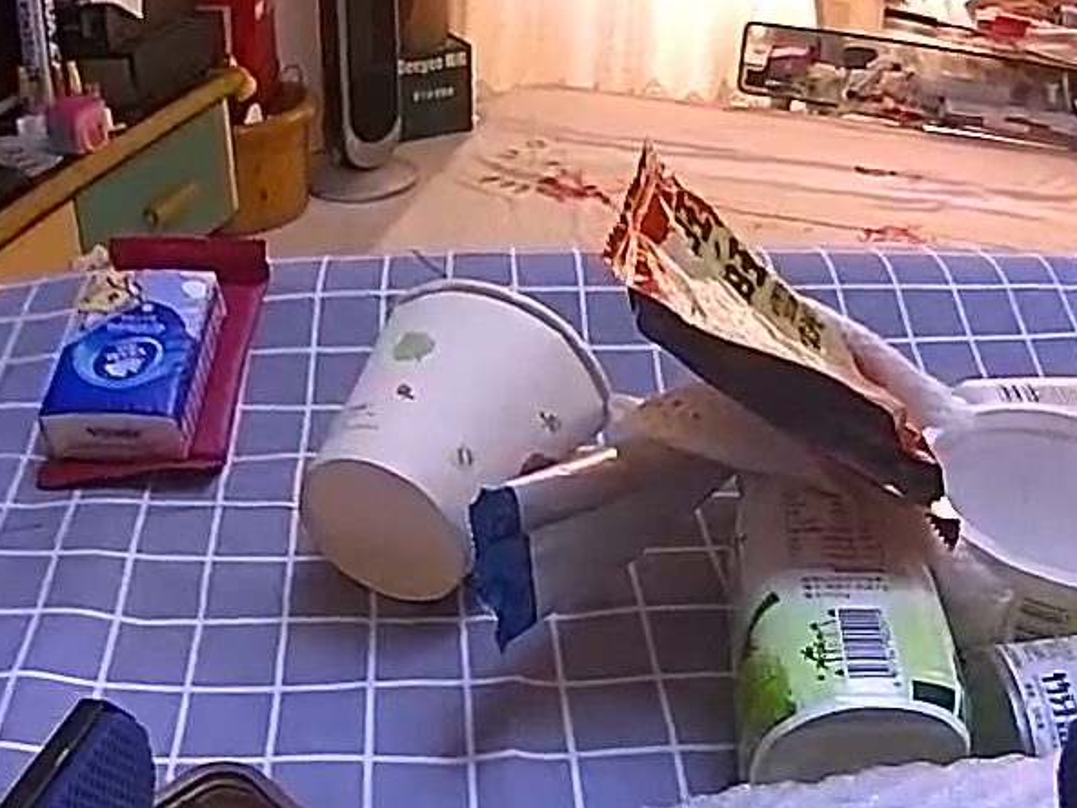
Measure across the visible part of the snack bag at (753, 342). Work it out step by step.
True span: about 10.3 cm
Opposite edges: (618, 213), (928, 508)
Span in pixels = sqrt((928 - 618)^2 + (508 - 213)^2) = 428 px
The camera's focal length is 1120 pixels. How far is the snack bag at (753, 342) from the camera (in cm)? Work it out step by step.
Distance = focal length * true span / span in pixels = 1120 * 10.3 / 428 = 27.0 cm
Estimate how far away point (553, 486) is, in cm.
26.8
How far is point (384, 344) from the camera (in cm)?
33.8
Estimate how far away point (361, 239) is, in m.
2.19
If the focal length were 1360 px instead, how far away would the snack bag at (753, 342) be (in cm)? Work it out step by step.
Distance = focal length * true span / span in pixels = 1360 * 10.3 / 428 = 32.7 cm
